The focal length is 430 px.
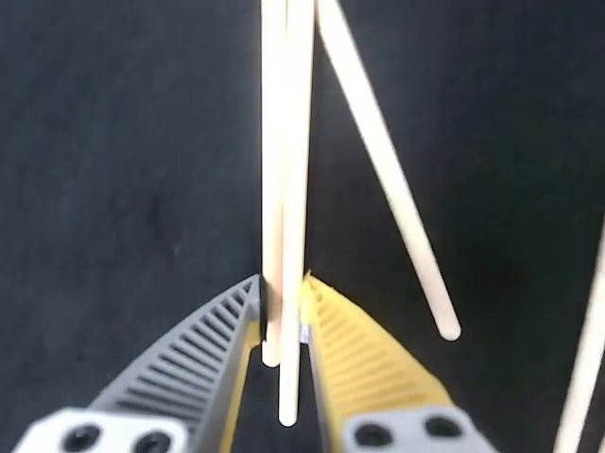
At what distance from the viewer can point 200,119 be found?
0.121 m

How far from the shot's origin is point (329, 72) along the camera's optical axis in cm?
11.7

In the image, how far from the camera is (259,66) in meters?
0.117

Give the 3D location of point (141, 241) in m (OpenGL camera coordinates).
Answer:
(-0.050, -0.004, -0.133)

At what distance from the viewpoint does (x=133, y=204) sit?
0.424 ft

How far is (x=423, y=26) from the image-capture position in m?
0.112

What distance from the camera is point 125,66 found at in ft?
0.388

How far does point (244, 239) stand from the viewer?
13.2cm

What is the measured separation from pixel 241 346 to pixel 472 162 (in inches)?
3.15

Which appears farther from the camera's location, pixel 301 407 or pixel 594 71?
pixel 301 407

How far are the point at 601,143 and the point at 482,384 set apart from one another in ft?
0.272

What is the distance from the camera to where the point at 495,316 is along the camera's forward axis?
0.439ft

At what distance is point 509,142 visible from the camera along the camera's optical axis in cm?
11.8

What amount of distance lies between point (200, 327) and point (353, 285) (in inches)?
2.04

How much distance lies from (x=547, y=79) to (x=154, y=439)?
0.126m

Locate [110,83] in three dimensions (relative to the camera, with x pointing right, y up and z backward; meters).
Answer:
(-0.053, 0.040, -0.120)

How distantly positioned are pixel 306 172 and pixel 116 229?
6.1 cm

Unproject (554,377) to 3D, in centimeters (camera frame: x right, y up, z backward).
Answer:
(8.3, -5.0, -14.1)

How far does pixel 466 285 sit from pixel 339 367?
2.29 inches
